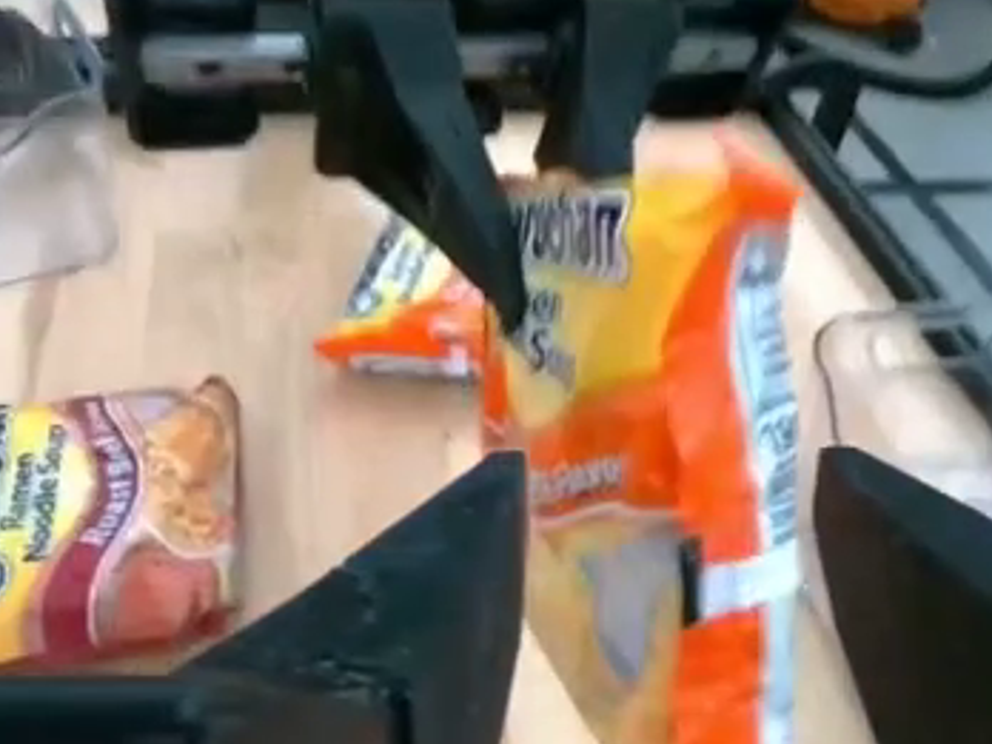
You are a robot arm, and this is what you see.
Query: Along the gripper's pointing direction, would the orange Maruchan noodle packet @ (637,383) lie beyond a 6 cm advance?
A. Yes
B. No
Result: B
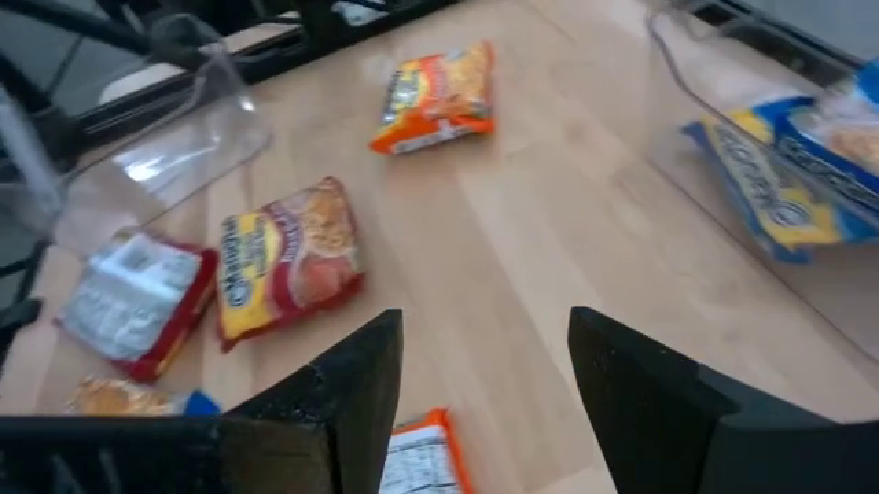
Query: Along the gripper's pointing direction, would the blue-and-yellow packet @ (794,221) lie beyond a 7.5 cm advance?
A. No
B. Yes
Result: B
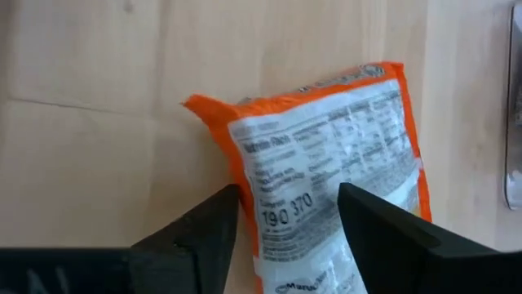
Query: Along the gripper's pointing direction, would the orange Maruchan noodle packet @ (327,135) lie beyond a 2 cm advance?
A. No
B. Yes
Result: A
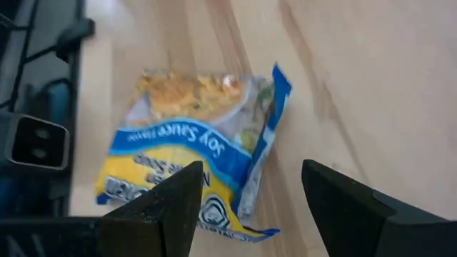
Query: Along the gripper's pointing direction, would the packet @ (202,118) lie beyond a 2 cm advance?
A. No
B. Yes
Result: B
